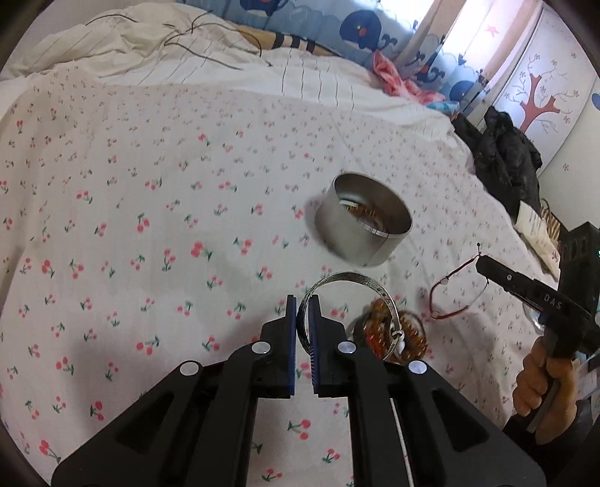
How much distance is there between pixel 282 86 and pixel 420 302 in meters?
0.56

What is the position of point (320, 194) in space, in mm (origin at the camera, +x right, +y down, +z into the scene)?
(27, -61, 279)

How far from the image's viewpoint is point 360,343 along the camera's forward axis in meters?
0.17

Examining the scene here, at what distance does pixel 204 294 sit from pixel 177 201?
0.301ft

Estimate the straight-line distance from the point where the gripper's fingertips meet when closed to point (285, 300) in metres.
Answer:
0.05

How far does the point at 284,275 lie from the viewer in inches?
7.36

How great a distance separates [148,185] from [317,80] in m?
0.57

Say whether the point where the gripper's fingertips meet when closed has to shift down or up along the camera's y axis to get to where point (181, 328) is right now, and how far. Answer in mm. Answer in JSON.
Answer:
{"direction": "down", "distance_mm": 24}

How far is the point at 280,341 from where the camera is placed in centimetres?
8.4

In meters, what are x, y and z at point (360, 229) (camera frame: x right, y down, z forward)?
(0.055, -0.014, 0.200)

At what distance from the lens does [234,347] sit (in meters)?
0.15

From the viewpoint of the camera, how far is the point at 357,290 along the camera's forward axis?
0.689ft

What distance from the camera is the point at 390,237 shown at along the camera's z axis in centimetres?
20.0

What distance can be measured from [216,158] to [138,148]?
3.79 inches

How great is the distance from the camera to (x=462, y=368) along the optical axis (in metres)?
0.18

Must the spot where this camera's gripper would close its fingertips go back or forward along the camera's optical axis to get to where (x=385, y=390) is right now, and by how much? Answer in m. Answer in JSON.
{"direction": "back", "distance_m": 0.074}

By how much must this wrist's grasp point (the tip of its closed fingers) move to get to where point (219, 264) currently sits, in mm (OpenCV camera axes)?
(-62, -19, 45)

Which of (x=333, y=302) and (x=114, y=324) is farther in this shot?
(x=333, y=302)

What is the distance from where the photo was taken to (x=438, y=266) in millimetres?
275

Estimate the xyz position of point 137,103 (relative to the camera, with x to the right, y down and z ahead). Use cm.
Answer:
(-26.6, -23.4, 26.1)

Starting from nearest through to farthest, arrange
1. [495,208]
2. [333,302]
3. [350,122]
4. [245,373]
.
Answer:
[245,373], [333,302], [350,122], [495,208]

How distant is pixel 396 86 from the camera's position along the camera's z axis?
0.73 meters

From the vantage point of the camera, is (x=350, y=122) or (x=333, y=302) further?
(x=350, y=122)

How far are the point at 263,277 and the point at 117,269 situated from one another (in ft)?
0.40

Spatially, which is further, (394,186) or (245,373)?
(394,186)

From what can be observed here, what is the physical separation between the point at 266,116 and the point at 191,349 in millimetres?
356

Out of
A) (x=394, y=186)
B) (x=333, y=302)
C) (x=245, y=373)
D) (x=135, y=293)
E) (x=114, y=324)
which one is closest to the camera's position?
(x=245, y=373)
